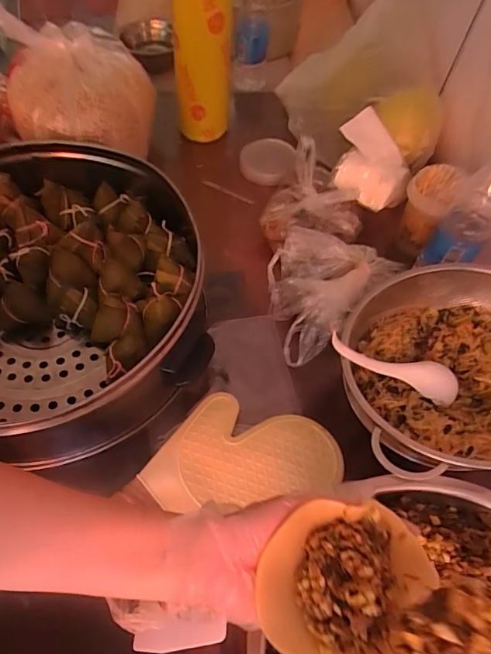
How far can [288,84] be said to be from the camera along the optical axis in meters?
0.85

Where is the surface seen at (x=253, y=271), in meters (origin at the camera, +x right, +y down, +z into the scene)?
(0.008, -0.079, 0.722)

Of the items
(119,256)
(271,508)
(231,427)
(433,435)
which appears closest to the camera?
(271,508)

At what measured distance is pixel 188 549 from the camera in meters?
0.28

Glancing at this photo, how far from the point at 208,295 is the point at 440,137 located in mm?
431

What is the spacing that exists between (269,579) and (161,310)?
36.5cm

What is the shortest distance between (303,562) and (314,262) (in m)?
0.43

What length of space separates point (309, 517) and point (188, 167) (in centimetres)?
71.2

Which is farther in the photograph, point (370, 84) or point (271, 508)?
point (370, 84)

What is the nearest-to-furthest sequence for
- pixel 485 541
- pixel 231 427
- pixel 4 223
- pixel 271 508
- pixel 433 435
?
pixel 271 508, pixel 485 541, pixel 433 435, pixel 231 427, pixel 4 223

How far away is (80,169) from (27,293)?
22.6cm

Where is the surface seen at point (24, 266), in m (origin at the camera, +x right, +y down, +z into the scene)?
(-0.317, -0.081, 0.629)

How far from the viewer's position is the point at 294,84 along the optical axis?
85.3 cm

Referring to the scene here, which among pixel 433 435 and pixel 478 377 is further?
pixel 478 377

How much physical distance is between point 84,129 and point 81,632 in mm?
701

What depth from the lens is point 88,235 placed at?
66.2 cm

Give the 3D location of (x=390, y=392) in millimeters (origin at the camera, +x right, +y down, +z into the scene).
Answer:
(163, 80, 518)

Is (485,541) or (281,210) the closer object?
(485,541)

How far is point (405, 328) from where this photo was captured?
565 millimetres

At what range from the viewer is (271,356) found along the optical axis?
62.6 cm

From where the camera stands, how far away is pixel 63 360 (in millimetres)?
587

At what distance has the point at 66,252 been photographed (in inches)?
24.76

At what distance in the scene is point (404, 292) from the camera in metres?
0.57
